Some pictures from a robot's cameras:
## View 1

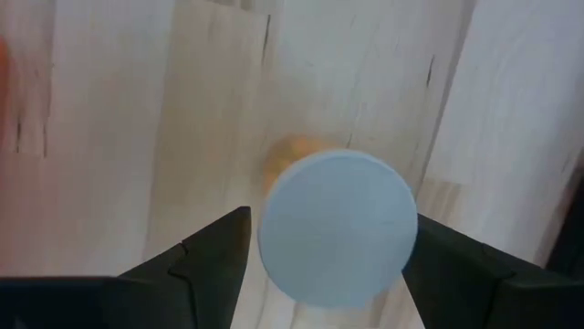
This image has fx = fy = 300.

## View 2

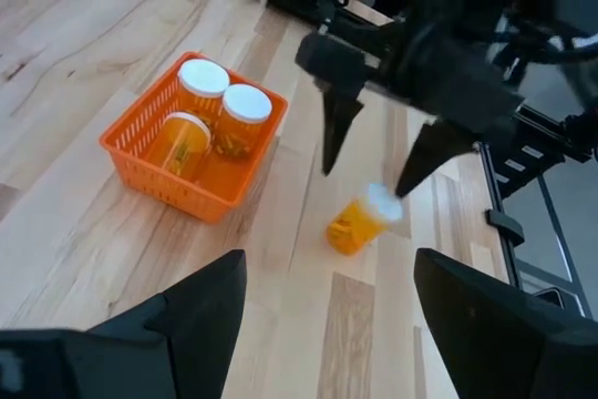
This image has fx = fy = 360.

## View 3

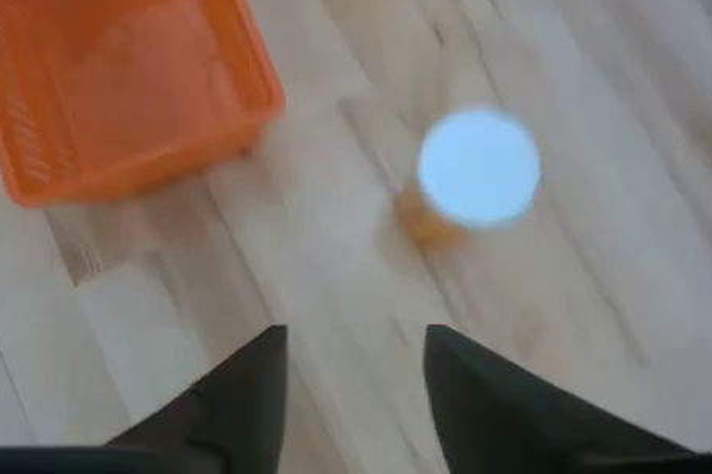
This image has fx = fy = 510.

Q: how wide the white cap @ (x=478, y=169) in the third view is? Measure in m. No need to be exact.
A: My estimate is 0.04 m.
